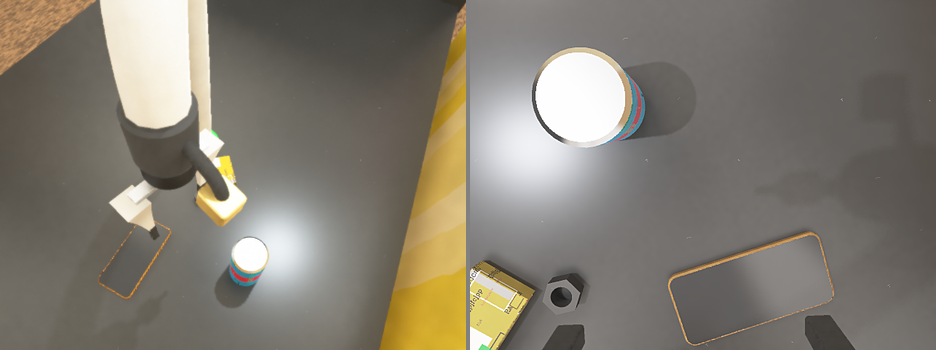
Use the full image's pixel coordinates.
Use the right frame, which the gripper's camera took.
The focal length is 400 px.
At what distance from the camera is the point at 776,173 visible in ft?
1.328

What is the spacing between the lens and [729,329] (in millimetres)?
412

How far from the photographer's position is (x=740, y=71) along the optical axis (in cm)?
39.0

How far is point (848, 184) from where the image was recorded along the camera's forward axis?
0.411 m

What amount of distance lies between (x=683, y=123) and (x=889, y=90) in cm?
20.8

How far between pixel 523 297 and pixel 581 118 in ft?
0.690

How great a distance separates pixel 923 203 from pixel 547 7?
0.418m

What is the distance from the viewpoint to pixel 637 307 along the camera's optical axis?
1.350 feet

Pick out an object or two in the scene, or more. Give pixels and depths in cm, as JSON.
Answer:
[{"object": "box", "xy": [494, 305], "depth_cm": 38.0}, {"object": "can", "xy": [587, 98], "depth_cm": 26.6}, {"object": "nut", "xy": [558, 303], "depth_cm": 39.6}, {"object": "phone", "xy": [751, 288], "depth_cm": 40.8}]

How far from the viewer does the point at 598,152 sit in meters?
0.391

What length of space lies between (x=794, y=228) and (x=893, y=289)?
0.421 ft

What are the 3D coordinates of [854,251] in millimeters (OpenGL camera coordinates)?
(158, -79, -420)

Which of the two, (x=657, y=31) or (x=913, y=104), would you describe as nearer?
(x=657, y=31)

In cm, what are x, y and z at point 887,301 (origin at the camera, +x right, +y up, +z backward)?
(19.6, -13.4, -42.9)

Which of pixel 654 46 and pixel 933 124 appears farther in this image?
pixel 933 124

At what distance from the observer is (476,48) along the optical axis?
37.2 cm

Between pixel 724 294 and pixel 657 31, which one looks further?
pixel 724 294

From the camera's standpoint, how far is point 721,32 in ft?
1.263
